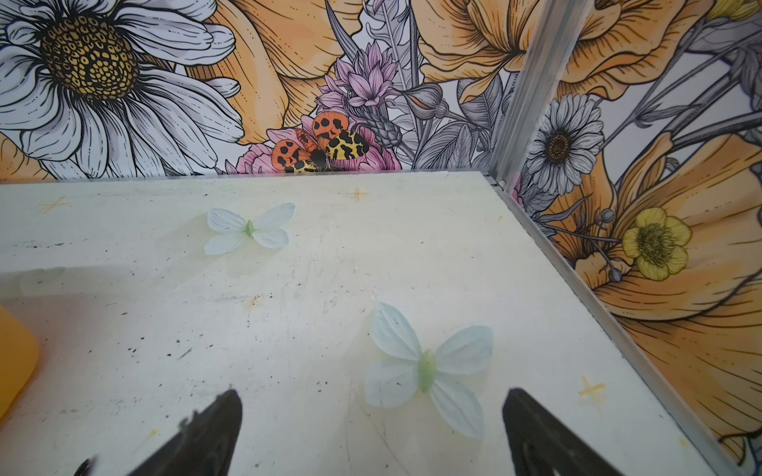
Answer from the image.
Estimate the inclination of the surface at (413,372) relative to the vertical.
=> 88 deg
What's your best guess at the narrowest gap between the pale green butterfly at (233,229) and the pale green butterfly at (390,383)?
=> 13cm
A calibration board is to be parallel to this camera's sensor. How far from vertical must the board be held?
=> 42 deg
